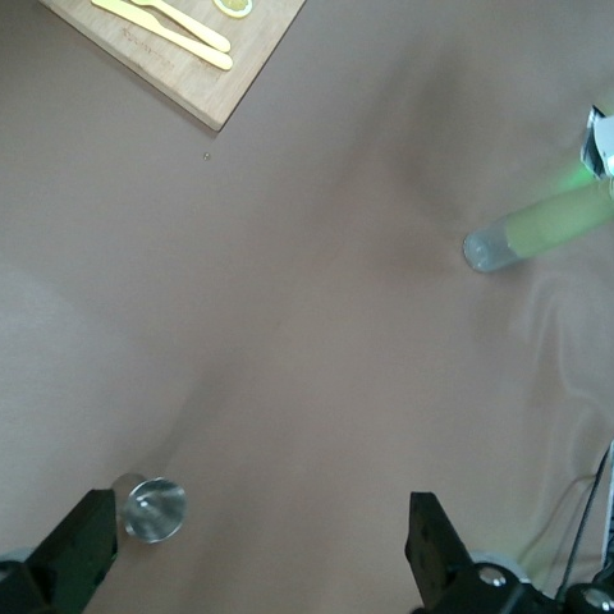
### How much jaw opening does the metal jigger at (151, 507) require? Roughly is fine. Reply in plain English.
My estimate is 2 inches.

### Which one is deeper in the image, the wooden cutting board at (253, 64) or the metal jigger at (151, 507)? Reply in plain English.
The wooden cutting board lies farther out.

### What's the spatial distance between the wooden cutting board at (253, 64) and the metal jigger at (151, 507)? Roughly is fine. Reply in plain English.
~22 inches

